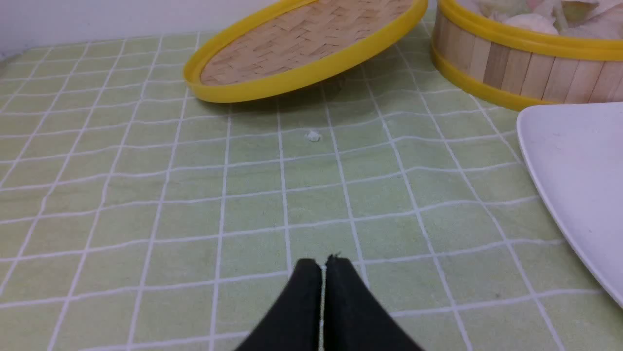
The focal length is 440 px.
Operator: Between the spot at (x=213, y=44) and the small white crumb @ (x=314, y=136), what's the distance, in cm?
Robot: 21.0 cm
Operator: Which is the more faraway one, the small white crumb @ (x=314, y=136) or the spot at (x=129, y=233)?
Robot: the small white crumb @ (x=314, y=136)
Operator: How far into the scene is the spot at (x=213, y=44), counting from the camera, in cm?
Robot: 51.8 cm
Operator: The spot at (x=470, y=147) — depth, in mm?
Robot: 367 mm
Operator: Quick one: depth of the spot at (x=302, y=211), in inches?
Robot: 12.8 in
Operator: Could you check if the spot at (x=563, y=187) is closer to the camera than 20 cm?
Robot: no
